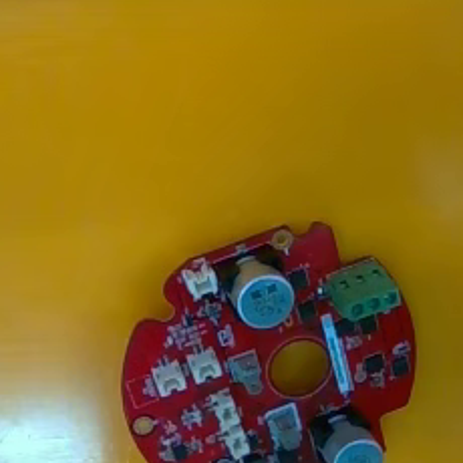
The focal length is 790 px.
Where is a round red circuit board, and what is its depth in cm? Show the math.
Pixel: (206, 395)
Opposite edges: (129, 428), (408, 318)
Size in the image = √((408 - 129)² + (428 - 318)²) = 300 px
True size ≈ 9.0 cm
Distance from the camera = focal length × true size / size in the image = 790 × 9.0 / 300 = 23.7 cm
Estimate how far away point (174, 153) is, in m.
0.223
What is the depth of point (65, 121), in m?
0.220
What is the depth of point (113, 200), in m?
0.227
